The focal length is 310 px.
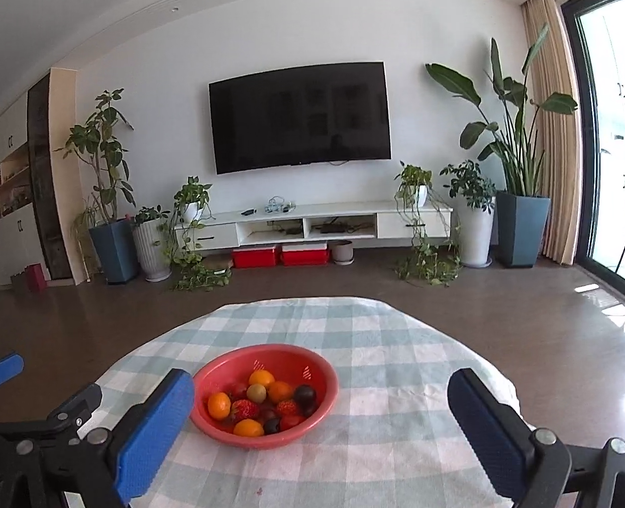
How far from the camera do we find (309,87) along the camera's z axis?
2.061 meters

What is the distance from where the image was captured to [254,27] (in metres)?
1.984

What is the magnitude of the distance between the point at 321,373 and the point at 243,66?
2.457 meters

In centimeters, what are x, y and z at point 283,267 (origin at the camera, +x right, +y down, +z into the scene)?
(-22.4, 10.3, 234.8)

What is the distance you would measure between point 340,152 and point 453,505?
87.88 inches

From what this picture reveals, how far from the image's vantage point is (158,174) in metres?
2.408

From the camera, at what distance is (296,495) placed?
25.2cm

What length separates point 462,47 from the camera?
1844 millimetres

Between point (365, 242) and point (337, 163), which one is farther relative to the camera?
point (365, 242)

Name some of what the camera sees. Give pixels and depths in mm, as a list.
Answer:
- checked table (369, 477): 265 mm
- round red bowl (319, 377): 388 mm

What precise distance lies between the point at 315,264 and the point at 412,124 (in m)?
1.307

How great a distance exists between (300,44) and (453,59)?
1188mm

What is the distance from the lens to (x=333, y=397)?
0.327 meters

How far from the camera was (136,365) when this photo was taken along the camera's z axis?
487 mm

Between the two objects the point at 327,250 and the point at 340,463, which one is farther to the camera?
the point at 327,250

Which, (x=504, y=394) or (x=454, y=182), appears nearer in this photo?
(x=504, y=394)

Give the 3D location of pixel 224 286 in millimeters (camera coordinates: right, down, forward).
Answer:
(-617, 219, 2098)

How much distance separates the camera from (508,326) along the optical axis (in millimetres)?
1298
